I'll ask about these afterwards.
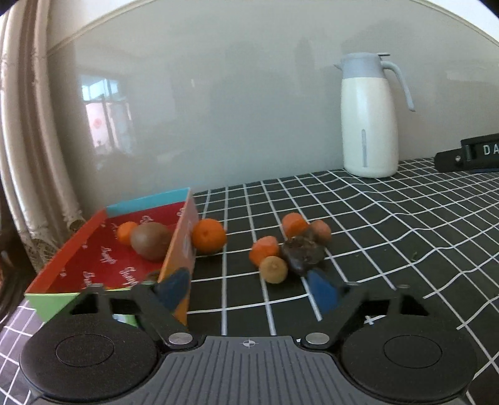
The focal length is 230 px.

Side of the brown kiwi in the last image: left.
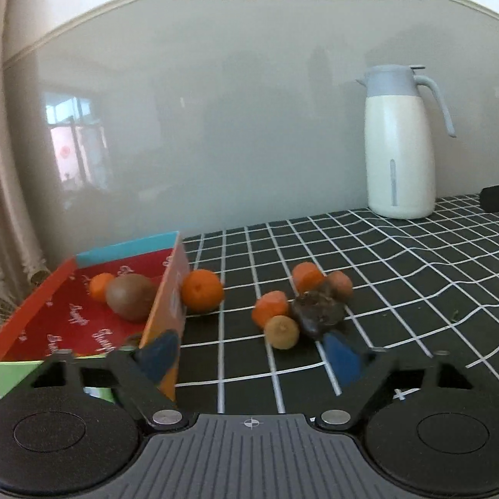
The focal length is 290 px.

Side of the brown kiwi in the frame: left.
